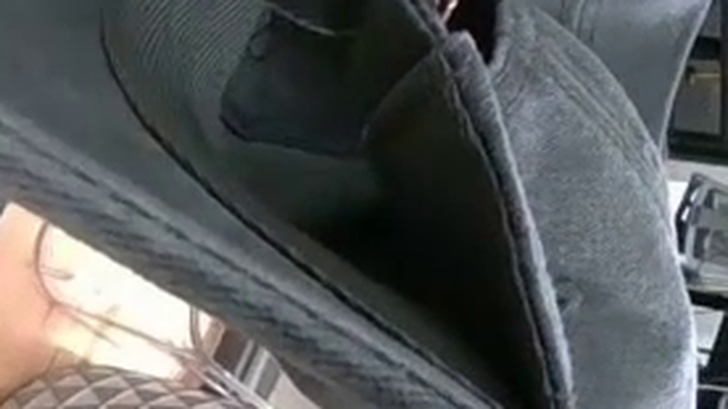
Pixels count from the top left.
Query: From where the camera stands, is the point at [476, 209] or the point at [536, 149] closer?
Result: the point at [476, 209]
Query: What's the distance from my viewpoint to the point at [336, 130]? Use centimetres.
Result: ~11.5 cm
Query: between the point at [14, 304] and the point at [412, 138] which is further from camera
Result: the point at [14, 304]
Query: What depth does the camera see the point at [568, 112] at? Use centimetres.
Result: ~12.2 cm
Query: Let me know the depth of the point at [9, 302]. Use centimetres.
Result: ~40.4 cm
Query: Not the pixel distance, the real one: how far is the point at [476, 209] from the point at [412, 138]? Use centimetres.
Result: ~1.3 cm
